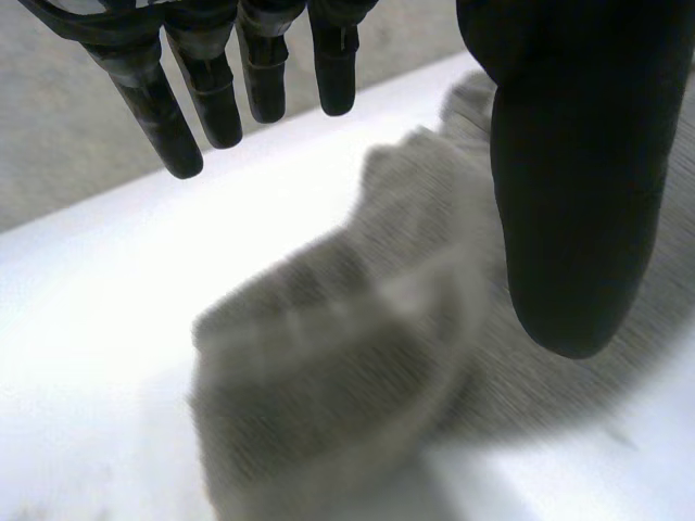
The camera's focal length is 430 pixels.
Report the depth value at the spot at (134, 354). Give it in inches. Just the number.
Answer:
11.7
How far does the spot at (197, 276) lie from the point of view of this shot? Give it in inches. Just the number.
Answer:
14.4
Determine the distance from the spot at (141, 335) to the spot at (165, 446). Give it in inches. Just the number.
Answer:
4.5
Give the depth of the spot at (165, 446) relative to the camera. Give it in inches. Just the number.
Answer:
8.8
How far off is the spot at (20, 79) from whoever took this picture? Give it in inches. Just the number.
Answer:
22.8
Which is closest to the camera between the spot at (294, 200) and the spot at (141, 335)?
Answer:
spot at (141, 335)
